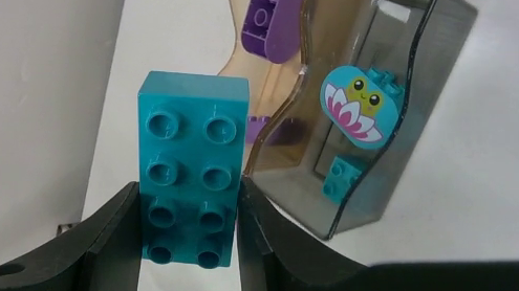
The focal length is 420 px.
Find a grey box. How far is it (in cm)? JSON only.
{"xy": [429, 79], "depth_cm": 25.0}
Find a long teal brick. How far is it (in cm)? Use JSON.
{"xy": [191, 141], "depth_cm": 12.1}
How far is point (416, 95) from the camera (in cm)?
24.8
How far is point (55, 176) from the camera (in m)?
0.753
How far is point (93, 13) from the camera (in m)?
0.674
